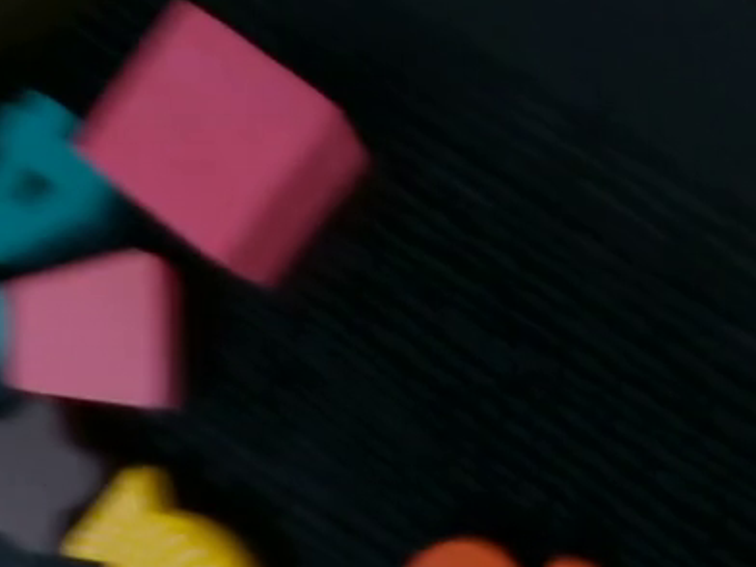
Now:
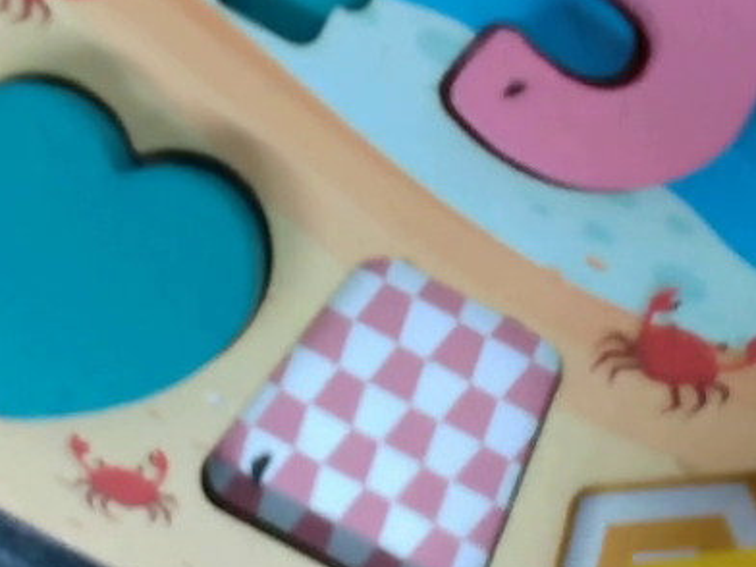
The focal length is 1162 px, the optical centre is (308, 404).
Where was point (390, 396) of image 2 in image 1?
out of view
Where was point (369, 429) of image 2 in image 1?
out of view
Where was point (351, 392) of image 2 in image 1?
out of view
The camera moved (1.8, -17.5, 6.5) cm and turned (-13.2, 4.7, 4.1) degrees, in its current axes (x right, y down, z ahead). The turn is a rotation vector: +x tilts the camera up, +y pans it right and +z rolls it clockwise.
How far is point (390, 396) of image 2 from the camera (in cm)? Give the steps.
Match in image 1: out of view, so can't triangulate
Depth by eye ≈ 11.7 cm
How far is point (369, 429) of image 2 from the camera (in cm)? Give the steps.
Match in image 1: out of view, so can't triangulate
Depth by eye ≈ 11.8 cm
